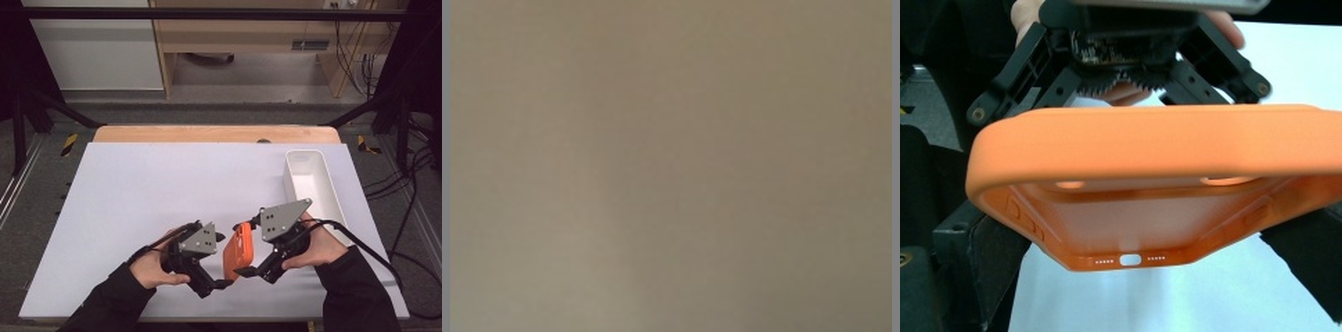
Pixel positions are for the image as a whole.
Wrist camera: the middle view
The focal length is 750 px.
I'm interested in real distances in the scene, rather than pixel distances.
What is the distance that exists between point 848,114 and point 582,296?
3.7 centimetres

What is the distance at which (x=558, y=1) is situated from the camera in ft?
0.221

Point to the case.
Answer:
[746,142]

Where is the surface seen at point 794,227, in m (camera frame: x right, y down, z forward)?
(0.012, 0.007, 0.079)

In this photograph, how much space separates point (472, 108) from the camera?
0.243ft

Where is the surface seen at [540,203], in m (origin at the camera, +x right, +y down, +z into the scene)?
(-0.014, 0.004, 0.078)

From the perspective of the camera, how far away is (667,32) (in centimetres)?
6.6

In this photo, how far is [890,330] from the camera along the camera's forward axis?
89mm

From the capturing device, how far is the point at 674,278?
0.084 metres

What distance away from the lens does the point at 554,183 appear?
2.99 inches

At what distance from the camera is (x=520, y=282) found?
0.307ft

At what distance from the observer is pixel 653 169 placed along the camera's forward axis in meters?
0.074

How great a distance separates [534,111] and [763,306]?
0.117 ft
